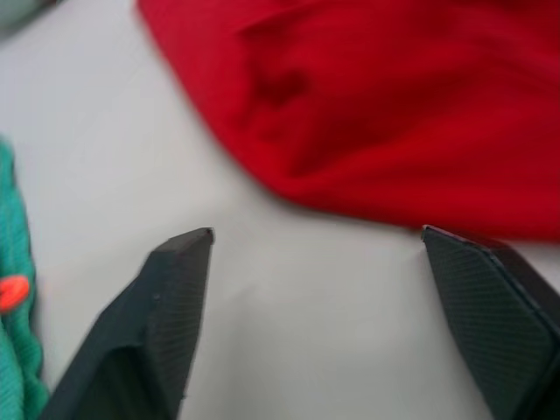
The distance from the camera to pixel (183,371) comes out to 7.3 centimeters.
The camera is separated from pixel (350,321) by 9.7 centimeters.
The distance from the camera to pixel (288,330) comes out to 10.2 centimeters.
Looking through the camera, pixel (360,358) is about 9.1 centimeters away.
The direct distance between pixel (309,262) and pixel (288,330) works out to 2.2 centimeters.
Of pixel (309,262) and pixel (469,355), the more remote from the camera is pixel (309,262).
From where the picture was taken, pixel (455,293) is about 7.9 centimeters away.
